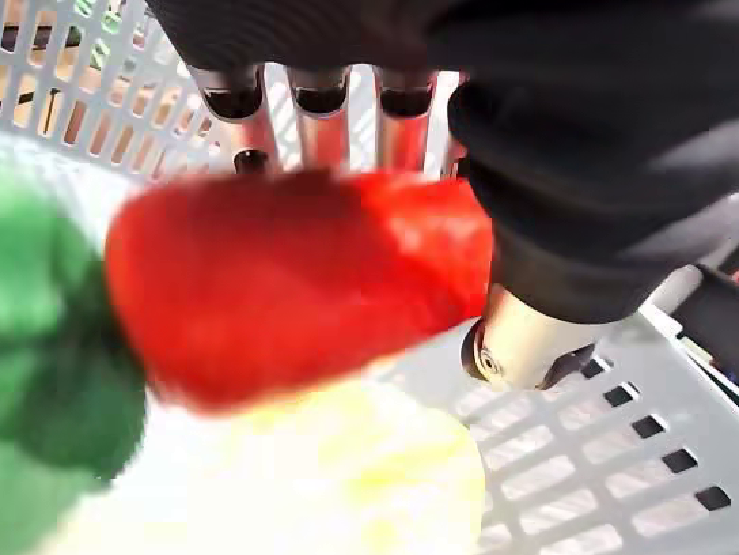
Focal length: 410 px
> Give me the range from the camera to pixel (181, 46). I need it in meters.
Maybe 0.101 m.
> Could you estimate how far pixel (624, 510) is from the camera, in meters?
Estimated at 0.188 m.
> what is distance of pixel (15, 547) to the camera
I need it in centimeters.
It's roughly 12.8 cm from the lens.
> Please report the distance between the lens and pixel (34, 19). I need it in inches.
Close to 9.0 in.
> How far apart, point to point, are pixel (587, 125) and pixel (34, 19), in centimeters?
Best guess: 29.6 cm.
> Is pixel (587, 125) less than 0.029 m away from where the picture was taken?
no
